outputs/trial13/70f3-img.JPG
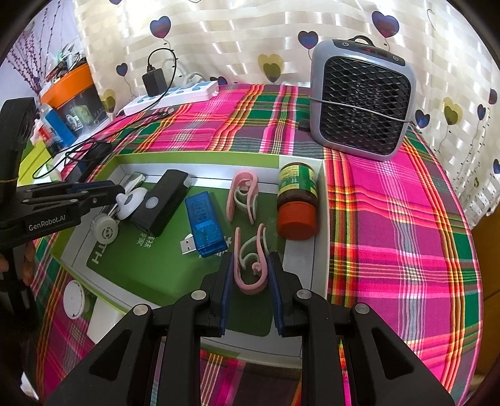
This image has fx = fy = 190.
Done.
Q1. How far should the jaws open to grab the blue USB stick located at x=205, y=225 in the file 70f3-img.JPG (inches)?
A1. 0.8

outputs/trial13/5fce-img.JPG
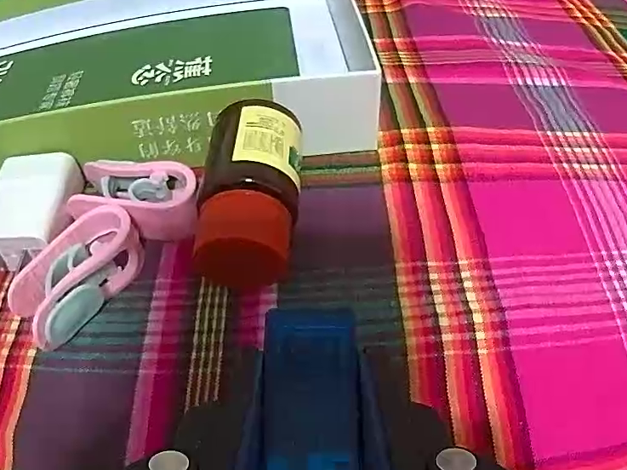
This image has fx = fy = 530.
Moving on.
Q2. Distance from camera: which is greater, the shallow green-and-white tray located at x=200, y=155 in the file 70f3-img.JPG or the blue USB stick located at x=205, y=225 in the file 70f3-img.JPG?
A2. shallow green-and-white tray

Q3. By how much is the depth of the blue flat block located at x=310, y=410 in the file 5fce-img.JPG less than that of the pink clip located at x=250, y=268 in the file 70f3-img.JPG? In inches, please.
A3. 0.8

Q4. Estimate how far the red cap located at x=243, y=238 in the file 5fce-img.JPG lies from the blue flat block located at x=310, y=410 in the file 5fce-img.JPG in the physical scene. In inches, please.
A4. 1.9

